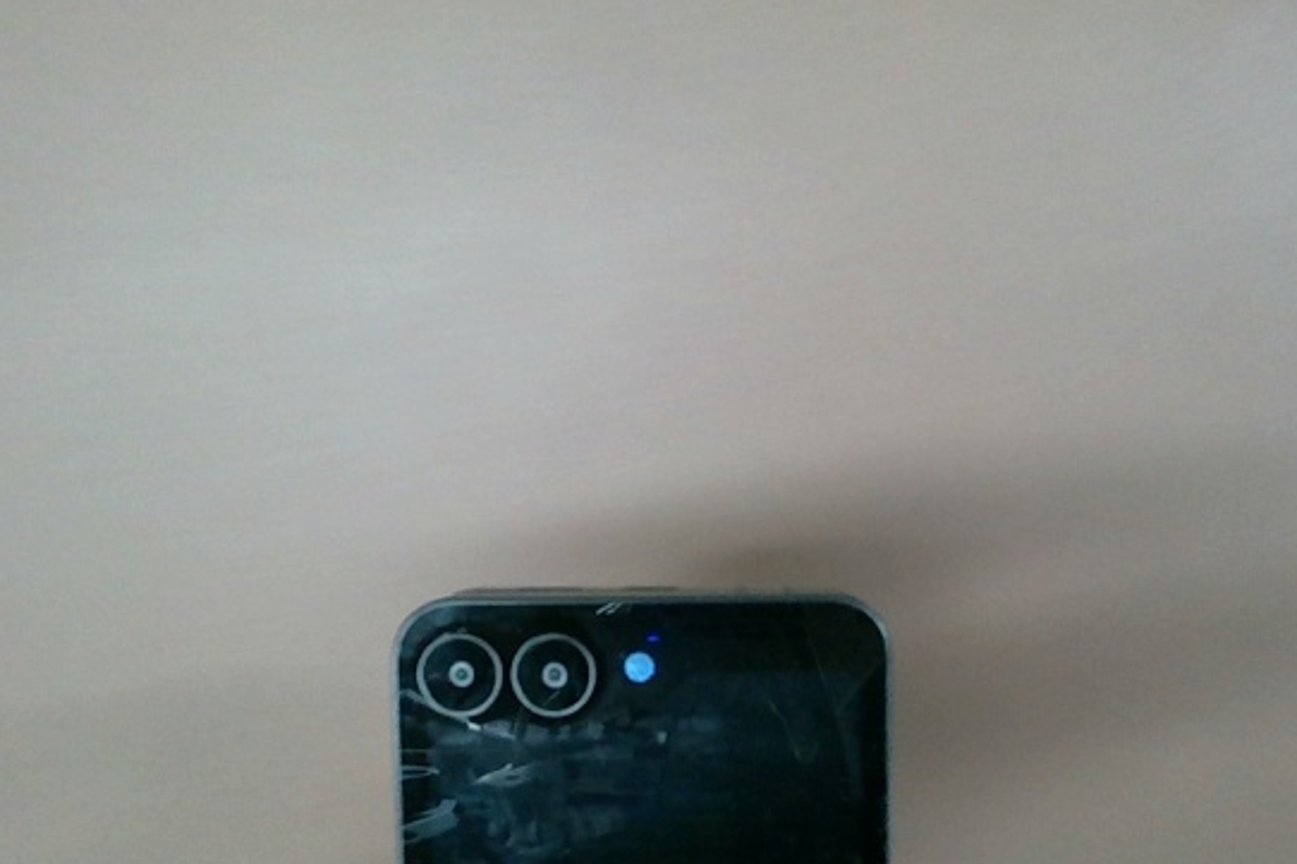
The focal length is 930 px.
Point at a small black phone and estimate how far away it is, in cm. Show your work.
Location: (647, 771)
Endpoints: (403, 858), (886, 858)
Size in pixels = 886 - 403 = 483 px
Actual size ≈ 7.2 cm
Depth = focal length · actual size / size in pixels = 930 · 7.2 / 483 = 13.9 cm
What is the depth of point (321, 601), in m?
0.270
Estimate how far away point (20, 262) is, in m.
0.248
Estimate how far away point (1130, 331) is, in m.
0.274
